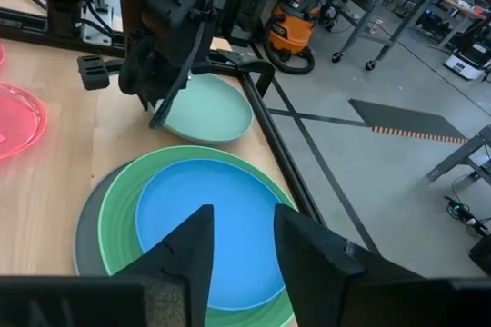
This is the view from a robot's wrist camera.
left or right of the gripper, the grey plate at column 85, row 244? Left.
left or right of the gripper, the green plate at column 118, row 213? Left.
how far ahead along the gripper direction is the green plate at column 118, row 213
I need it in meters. 0.180 meters.
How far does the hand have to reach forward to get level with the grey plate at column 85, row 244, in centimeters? 15.1 centimeters.
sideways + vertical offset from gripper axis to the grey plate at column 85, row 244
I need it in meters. 0.138 meters left, then 0.122 meters down.
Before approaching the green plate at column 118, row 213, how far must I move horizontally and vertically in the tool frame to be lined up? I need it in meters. 0.112 meters left, then 0.104 meters down.
